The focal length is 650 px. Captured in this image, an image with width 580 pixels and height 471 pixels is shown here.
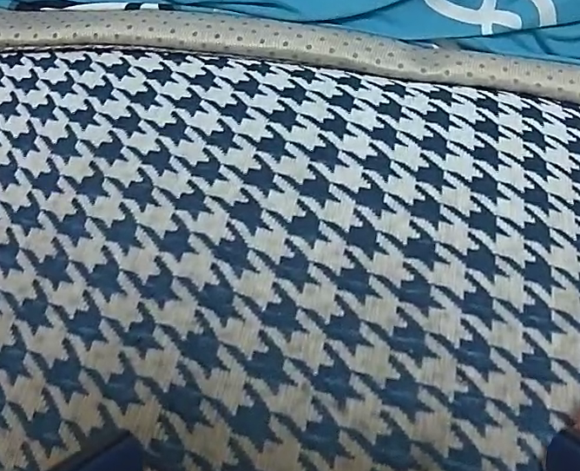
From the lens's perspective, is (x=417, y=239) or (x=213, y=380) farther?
(x=417, y=239)

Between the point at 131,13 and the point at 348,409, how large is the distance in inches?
10.39

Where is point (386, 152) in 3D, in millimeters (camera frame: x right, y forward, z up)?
(44, 295, 39)

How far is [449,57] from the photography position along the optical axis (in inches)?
13.51

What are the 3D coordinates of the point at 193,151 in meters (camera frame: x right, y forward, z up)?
(-0.045, 0.295, 0.039)

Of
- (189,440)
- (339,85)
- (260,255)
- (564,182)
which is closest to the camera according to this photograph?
(189,440)

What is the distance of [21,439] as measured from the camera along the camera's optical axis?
0.21 meters

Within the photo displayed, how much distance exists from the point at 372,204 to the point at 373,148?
3.5cm

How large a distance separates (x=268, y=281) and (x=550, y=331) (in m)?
0.11

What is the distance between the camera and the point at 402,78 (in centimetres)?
34.3

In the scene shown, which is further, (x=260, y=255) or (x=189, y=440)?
(x=260, y=255)

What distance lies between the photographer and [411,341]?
9.10 inches

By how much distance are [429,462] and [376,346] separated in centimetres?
4.8

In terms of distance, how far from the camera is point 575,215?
0.887 feet

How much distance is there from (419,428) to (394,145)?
0.461 feet

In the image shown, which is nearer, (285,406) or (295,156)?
(285,406)

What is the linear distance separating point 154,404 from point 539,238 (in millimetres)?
170

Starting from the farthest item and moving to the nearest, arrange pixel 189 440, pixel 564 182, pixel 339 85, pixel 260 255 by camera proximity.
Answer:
pixel 339 85, pixel 564 182, pixel 260 255, pixel 189 440

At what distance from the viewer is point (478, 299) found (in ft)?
0.80

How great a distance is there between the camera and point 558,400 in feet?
0.70

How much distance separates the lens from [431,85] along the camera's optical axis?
338 millimetres

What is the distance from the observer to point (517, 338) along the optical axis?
0.23 meters

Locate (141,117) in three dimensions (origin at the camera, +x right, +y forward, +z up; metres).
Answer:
(-0.074, 0.311, 0.059)
